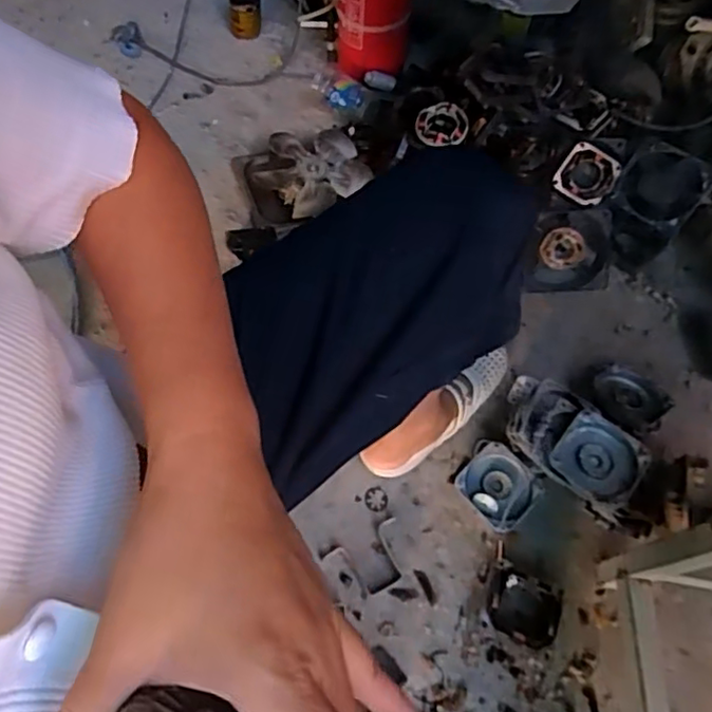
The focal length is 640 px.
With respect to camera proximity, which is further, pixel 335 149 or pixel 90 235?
pixel 335 149

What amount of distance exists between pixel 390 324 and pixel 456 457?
18.07 inches

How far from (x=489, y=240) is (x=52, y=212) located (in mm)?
286

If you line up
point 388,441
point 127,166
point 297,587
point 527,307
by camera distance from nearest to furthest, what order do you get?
point 297,587, point 127,166, point 388,441, point 527,307

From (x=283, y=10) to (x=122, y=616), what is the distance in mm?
1307

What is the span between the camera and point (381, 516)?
33.91 inches

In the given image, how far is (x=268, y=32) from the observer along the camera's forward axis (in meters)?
1.215

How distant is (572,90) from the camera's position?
0.973 m

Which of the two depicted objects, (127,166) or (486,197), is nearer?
(127,166)

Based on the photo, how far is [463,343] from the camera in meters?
0.515

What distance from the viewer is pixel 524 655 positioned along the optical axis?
815 mm

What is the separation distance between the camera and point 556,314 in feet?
3.223

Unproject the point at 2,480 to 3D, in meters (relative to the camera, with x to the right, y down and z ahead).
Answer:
(-0.142, 0.049, 0.252)

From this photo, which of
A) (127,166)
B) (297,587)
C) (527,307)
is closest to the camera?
(297,587)

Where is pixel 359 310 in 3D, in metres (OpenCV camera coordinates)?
(0.001, -0.038, 0.499)

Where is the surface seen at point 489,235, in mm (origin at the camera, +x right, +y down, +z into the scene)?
(89, -85, 443)

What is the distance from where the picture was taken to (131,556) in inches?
9.93

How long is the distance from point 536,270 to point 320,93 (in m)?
0.508

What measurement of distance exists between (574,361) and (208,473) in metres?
0.788

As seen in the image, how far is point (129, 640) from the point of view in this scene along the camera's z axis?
0.243 meters

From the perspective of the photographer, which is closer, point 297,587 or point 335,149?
point 297,587

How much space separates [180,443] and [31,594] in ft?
0.287

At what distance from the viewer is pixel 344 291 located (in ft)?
1.656
